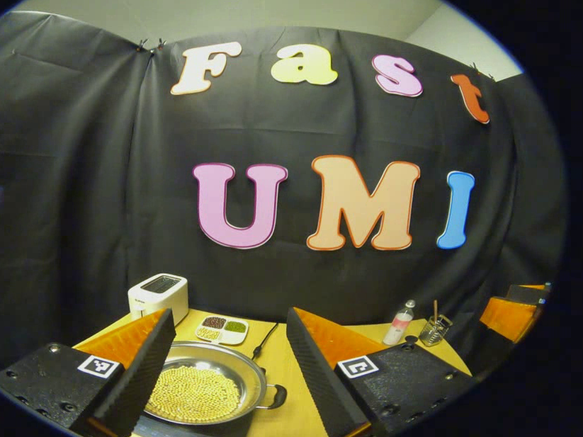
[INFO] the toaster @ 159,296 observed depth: 19 inches
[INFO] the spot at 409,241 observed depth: 25 inches
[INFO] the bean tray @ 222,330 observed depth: 23 inches
